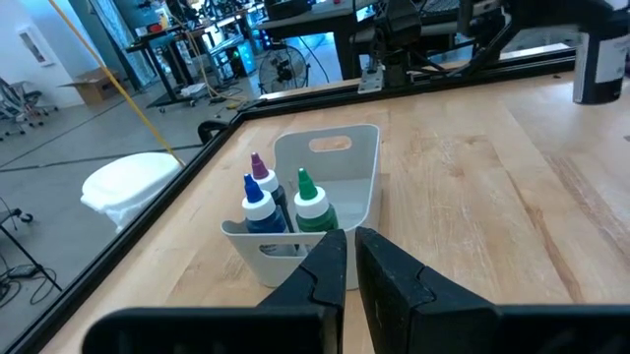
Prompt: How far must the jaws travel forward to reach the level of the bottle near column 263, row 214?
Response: Close to 15.6 cm.

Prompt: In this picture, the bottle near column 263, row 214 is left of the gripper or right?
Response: The answer is left.

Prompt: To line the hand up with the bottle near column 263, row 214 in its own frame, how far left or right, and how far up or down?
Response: Go 5.8 cm left and 6.7 cm down.

